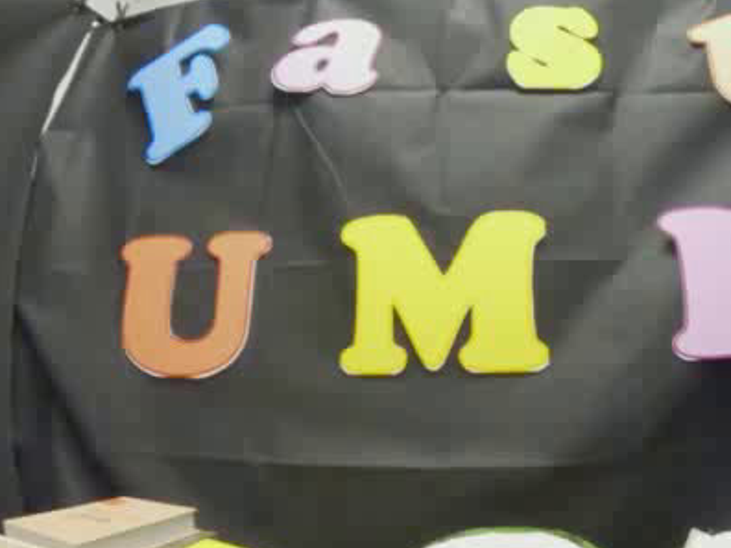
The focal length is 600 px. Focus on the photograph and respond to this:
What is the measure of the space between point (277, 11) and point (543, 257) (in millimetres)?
947

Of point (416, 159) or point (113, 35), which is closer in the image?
point (416, 159)

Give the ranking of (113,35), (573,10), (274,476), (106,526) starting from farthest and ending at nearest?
(113,35)
(573,10)
(274,476)
(106,526)

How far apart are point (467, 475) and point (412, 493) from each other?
9.9 cm

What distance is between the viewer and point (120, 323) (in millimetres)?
1164

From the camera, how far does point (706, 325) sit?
85.5cm

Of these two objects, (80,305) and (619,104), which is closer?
(619,104)

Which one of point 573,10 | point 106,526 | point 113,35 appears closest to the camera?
point 106,526

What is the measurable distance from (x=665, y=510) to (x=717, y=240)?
541 millimetres

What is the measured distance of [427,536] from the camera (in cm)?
88.0

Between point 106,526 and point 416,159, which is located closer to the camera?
point 106,526

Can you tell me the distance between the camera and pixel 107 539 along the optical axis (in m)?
0.67

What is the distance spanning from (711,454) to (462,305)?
512 millimetres

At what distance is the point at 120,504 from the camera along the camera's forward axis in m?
0.86

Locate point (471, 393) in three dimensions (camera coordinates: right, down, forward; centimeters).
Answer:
(16.9, 22.3, 93.8)

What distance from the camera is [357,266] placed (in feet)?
3.46

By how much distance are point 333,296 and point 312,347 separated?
0.11 meters

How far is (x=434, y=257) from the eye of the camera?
1.02m

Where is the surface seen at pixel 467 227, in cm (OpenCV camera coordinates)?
(17.5, -9.3, 102.3)

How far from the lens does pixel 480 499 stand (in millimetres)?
877

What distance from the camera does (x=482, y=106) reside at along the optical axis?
1082 millimetres

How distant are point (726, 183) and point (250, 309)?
0.90 meters

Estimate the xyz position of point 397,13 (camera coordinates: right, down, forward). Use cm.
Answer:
(2.8, -66.3, 121.0)
